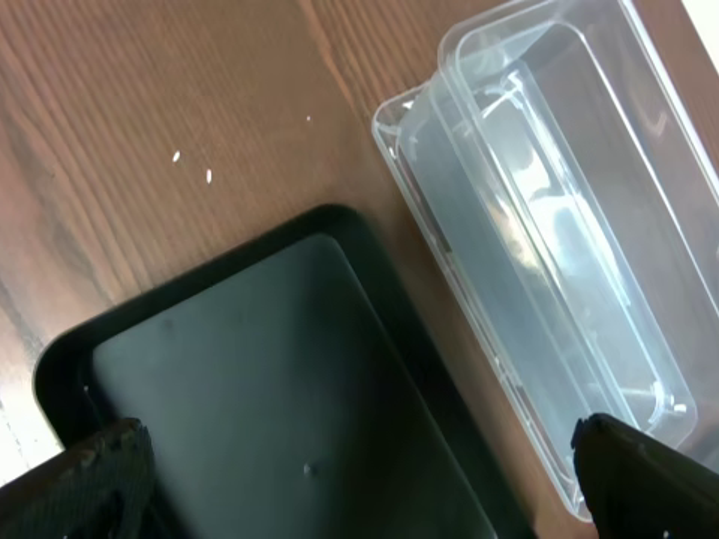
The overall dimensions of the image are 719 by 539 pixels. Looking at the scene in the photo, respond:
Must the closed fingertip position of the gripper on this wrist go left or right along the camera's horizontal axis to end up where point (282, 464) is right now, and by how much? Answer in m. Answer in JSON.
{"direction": "left", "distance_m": 0.045}

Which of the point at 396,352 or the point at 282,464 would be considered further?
the point at 396,352

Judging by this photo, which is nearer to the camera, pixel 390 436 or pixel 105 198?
pixel 105 198

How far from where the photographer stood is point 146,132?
289mm

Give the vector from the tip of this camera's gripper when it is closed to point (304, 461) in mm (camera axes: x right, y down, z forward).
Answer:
(-32, 82, 196)

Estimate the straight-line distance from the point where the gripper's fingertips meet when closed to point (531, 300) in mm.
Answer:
202

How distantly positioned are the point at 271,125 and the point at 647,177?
0.806 feet

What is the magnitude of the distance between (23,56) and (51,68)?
0.050 ft

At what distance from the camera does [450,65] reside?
0.237 meters

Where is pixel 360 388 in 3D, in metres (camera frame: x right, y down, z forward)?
(0.001, 0.075, 0.307)

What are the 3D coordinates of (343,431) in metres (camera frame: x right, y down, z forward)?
(-0.010, 0.101, 0.301)

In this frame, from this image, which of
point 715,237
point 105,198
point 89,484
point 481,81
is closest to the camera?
point 89,484

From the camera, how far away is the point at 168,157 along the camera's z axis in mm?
291

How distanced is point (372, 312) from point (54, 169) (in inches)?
7.99

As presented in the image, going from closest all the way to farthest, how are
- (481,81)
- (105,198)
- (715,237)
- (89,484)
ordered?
(89,484)
(105,198)
(715,237)
(481,81)

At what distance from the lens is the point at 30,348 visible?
0.845 feet

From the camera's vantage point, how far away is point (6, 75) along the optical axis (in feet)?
0.885

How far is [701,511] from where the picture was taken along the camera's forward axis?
0.060m

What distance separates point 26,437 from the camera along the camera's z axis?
25.2 centimetres

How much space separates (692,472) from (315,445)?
0.252 meters

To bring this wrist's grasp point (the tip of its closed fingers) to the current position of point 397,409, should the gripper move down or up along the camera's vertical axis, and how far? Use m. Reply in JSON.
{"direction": "down", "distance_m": 0.056}

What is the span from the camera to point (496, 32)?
26.4cm

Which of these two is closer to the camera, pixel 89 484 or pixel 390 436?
pixel 89 484

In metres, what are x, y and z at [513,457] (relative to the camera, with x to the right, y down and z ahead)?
(0.106, 0.130, 0.335)

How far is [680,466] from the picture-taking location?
68 millimetres

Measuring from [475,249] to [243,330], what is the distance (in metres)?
0.153

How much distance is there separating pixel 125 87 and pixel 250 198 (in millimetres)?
98
